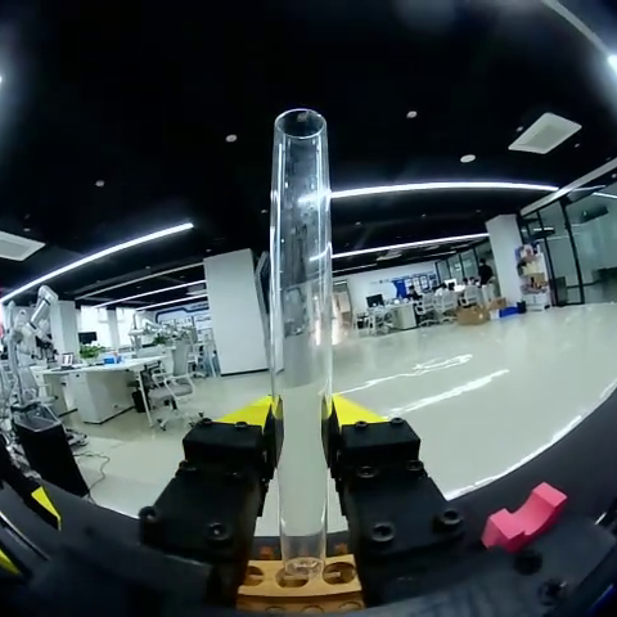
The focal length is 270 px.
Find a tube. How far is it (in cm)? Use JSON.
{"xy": [298, 225], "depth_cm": 10.5}
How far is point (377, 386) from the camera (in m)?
3.104
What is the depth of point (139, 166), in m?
2.094
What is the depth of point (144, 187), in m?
2.431
